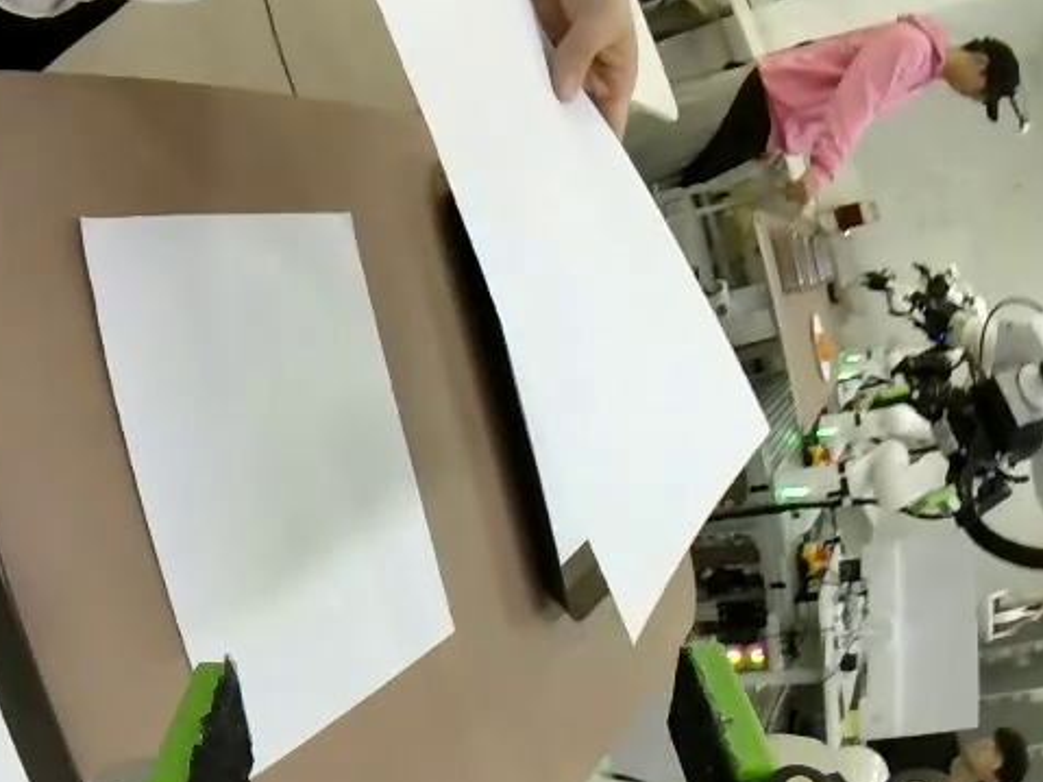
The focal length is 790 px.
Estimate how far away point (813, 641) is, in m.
2.29
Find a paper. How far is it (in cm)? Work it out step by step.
Location: (238, 332)
Edge pixels: (208, 216), (336, 717)
Size in the image = √((336 − 208)² + (717 − 216)²) = 517 px
True size ≈ 29.5 cm
Depth = focal length × true size ÷ size in the image = 790 × 29.5 ÷ 517 = 45.1 cm
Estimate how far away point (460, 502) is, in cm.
56.9
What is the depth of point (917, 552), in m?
2.06
